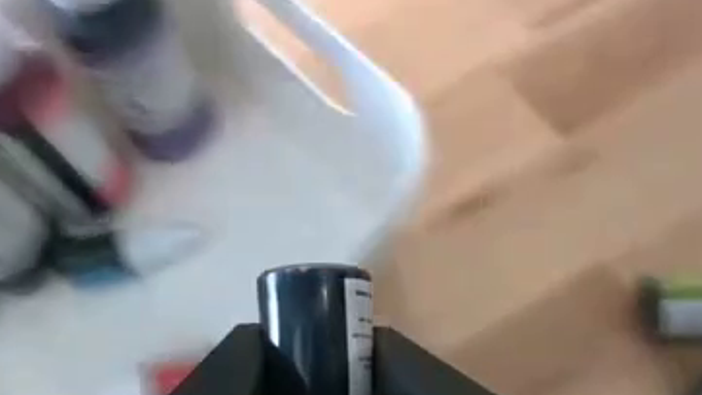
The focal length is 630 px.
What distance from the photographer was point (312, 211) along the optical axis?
232 mm

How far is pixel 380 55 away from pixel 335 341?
191 mm

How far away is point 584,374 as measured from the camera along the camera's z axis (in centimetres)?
20.7

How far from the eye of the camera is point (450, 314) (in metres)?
0.217

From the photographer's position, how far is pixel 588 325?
213mm

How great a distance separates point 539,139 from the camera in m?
0.245

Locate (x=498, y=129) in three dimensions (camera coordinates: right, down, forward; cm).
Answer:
(5.4, -2.5, 24.7)

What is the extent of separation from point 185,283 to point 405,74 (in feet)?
0.392

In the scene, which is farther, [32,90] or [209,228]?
[209,228]

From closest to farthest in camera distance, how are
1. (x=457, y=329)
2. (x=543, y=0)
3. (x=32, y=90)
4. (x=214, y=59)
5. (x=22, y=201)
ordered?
(x=32, y=90)
(x=22, y=201)
(x=457, y=329)
(x=214, y=59)
(x=543, y=0)

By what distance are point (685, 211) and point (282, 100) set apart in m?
0.144

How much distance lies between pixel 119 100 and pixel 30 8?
0.043 m

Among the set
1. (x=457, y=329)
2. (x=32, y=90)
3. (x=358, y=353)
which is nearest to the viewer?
(x=358, y=353)

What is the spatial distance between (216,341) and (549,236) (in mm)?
121

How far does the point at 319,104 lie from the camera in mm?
214

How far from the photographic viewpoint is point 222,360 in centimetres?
8.6

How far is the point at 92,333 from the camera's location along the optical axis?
0.710 ft

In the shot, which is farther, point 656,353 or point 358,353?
point 656,353

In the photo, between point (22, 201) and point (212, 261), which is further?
point (212, 261)

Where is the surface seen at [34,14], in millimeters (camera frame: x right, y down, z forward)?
(-89, -51, 170)

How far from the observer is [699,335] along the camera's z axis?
0.206 m

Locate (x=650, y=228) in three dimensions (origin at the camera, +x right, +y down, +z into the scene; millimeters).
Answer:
(100, 11, 227)

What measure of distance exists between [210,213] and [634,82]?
16.6cm
